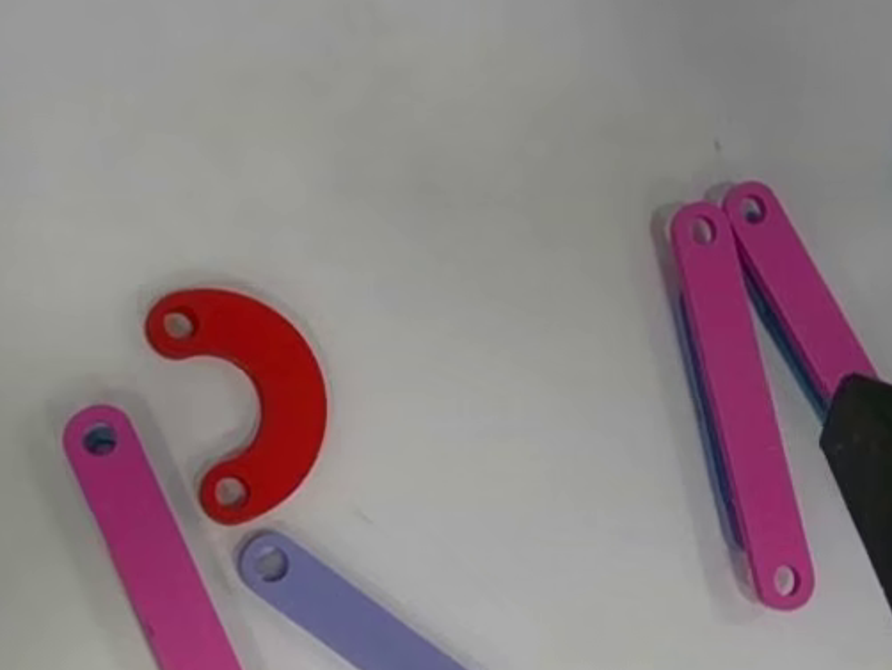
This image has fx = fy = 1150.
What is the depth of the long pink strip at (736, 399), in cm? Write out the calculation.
True size ≈ 12.9 cm
Endpoints: (691, 205), (785, 608)
Size in the image = √((785 − 691)² + (608 − 205)²) = 414 px
Distance from the camera = focal length × true size ÷ size in the image = 1150 × 12.9 ÷ 414 = 35.8 cm
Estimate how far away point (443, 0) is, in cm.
36.3
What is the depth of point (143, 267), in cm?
33.5
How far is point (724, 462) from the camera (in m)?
0.356
